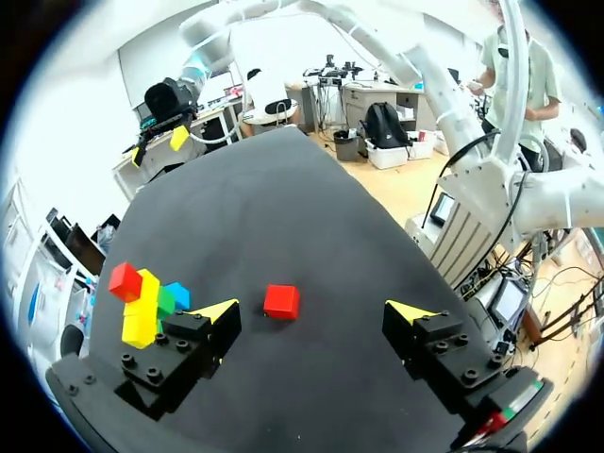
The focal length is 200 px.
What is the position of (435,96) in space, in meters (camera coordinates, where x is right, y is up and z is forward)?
(0.331, 0.357, 0.361)

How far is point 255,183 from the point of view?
41.9 centimetres

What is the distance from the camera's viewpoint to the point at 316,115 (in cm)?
237.8

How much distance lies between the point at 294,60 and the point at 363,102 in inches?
48.09

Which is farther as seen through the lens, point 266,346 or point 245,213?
point 245,213

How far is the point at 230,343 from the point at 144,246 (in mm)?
415

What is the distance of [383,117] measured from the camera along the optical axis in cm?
150.4

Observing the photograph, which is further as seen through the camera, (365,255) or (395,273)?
(365,255)

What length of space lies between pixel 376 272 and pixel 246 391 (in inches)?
8.41

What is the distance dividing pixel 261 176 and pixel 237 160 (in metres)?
0.15

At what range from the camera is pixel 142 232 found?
36.8cm

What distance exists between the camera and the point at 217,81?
1913 millimetres

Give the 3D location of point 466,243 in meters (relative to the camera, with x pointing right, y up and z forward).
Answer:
(0.433, -0.037, 0.429)

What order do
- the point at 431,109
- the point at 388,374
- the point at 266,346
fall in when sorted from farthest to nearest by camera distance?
the point at 431,109 → the point at 266,346 → the point at 388,374

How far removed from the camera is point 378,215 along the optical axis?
12.13 inches

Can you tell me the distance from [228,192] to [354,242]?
0.30 meters

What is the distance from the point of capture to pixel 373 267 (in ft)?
0.81

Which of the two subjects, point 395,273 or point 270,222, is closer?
point 395,273

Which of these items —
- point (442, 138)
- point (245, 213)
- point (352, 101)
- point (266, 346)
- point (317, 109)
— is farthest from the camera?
point (317, 109)

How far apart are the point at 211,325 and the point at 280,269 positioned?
19.1 centimetres

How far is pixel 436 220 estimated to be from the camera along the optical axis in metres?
0.82

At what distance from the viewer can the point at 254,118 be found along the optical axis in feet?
6.04

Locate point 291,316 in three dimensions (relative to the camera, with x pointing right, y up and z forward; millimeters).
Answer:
(-22, -95, 204)
